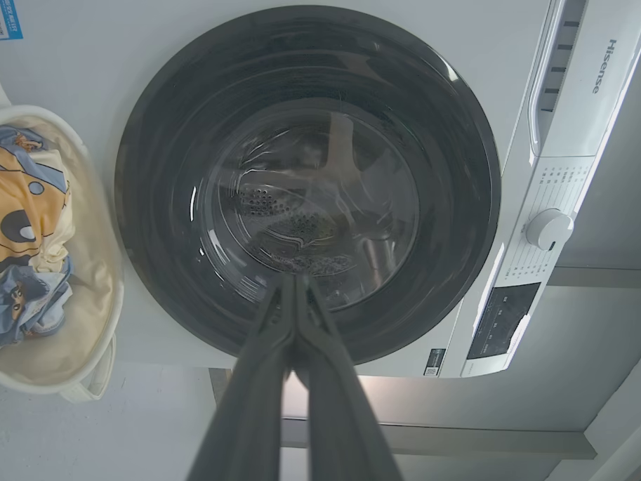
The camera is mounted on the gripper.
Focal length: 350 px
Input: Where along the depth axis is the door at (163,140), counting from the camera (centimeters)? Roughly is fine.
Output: Its depth is about 40 centimeters.
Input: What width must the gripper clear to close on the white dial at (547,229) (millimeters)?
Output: About 62 millimeters across.
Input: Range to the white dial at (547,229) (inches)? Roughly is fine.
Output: Depth: 20 inches.
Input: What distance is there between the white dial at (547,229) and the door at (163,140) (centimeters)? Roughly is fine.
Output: Roughly 54 centimeters.
